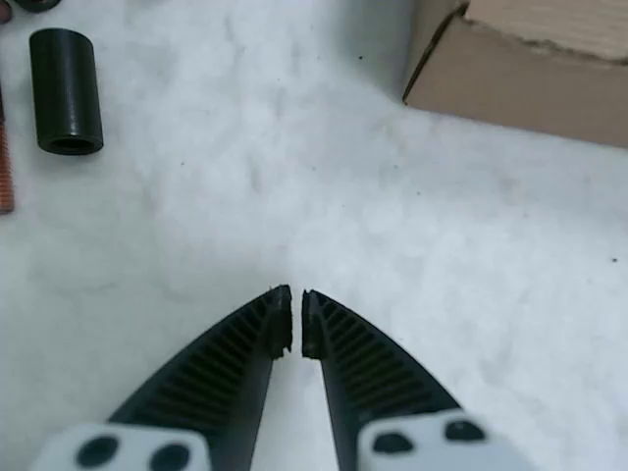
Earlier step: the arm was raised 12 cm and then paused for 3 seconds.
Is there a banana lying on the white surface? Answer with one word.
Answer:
No
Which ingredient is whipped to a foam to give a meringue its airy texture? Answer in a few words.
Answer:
Egg whites
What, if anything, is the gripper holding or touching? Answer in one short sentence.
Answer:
The gripper is not holding or touching anything.
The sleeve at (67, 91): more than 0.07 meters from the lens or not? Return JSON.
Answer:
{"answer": true}
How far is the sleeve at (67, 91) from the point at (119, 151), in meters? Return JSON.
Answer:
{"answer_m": 0.023}
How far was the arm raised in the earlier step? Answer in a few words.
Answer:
12 cm
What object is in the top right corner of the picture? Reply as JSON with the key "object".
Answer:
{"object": "cardboard box"}
